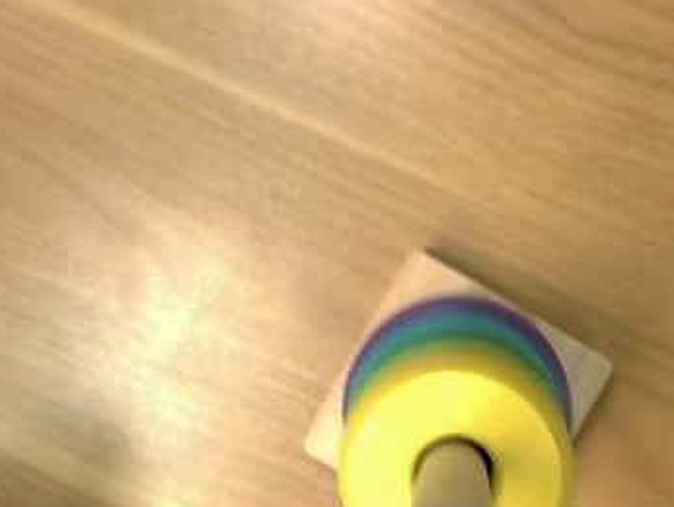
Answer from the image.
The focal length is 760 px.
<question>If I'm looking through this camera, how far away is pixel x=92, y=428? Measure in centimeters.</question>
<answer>30.7 cm, roughly.</answer>
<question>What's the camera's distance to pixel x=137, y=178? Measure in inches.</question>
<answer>That's 12.2 in.</answer>
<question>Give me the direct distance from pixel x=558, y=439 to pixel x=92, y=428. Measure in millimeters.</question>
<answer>Roughly 205 mm in a straight line.</answer>
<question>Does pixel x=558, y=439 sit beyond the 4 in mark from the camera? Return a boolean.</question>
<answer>True</answer>
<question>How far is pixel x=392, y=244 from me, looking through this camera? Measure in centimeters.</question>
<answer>Roughly 29.1 cm.</answer>
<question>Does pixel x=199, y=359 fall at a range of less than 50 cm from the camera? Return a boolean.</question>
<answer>True</answer>
